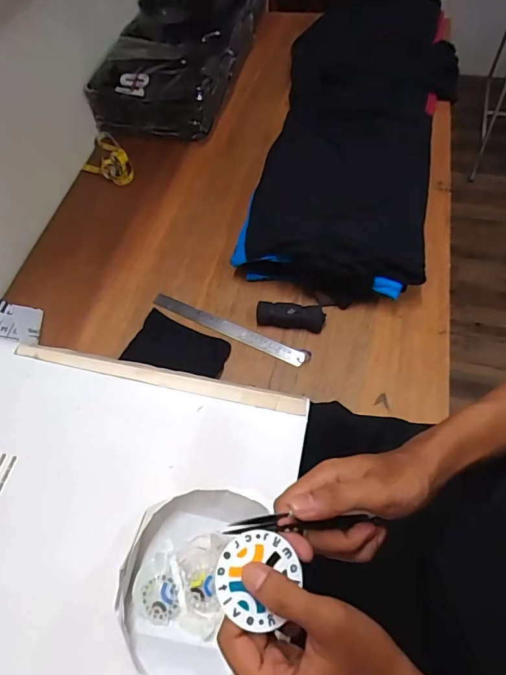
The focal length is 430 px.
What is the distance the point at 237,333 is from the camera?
0.826 meters

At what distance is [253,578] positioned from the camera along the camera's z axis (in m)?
0.283

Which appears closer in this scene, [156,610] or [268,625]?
[268,625]

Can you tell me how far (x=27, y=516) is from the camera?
0.529m

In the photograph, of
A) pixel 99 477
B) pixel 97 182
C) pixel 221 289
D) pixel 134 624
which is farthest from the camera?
pixel 97 182

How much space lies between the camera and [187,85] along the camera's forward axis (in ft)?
3.358

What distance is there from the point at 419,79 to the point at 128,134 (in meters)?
0.787

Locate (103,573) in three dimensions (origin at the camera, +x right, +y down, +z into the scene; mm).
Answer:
(-173, 272, 499)

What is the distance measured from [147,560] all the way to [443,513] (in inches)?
12.84

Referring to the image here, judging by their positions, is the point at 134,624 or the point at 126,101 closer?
the point at 134,624

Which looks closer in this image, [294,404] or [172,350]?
[294,404]

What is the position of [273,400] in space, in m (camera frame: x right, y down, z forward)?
(0.027, 0.085, 0.585)

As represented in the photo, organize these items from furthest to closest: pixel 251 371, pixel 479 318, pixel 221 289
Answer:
pixel 479 318 > pixel 221 289 > pixel 251 371

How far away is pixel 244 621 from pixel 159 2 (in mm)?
1473

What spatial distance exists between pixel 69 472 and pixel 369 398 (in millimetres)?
486

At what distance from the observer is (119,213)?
1.015 metres

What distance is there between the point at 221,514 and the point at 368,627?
25.3cm

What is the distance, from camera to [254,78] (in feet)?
3.821

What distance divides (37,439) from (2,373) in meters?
0.120

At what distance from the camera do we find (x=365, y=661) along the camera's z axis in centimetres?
26.4

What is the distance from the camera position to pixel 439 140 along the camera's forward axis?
44.05 inches

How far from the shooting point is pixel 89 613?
47.9cm

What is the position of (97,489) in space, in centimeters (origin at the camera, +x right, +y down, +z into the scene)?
(-19.5, 19.0, 54.0)
